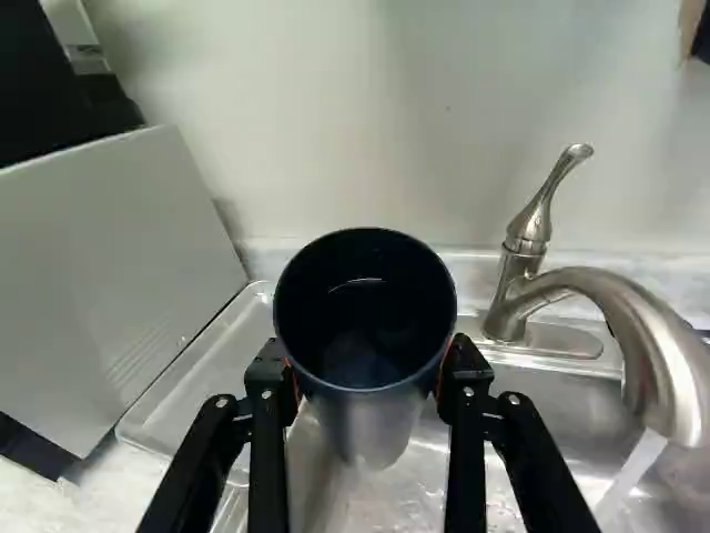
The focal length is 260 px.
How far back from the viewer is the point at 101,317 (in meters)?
0.311

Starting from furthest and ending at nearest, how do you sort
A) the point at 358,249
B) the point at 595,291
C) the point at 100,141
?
the point at 100,141 → the point at 595,291 → the point at 358,249

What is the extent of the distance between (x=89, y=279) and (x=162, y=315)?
0.345 feet

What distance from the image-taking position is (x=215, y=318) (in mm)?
481

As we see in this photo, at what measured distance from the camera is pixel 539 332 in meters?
0.396

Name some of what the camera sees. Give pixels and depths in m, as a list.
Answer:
- wall (443, 133): 0.363 m
- shallow metal tray (183, 383): 0.404 m
- dark cup (363, 305): 0.157 m

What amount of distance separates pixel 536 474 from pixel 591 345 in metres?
0.387

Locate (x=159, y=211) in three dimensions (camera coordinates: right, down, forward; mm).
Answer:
(-289, -92, 368)

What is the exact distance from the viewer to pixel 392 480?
0.446 meters

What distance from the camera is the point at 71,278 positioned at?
28.1 centimetres

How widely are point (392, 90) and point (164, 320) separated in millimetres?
456

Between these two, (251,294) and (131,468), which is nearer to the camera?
(131,468)

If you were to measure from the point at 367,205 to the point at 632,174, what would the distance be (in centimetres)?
36.4

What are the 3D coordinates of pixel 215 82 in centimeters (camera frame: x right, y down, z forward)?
(-22.9, -29.6, 39.9)

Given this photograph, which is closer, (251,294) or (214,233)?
(214,233)

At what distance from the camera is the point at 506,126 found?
13.39 inches

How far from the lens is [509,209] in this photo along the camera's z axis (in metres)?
0.400

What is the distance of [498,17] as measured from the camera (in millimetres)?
282
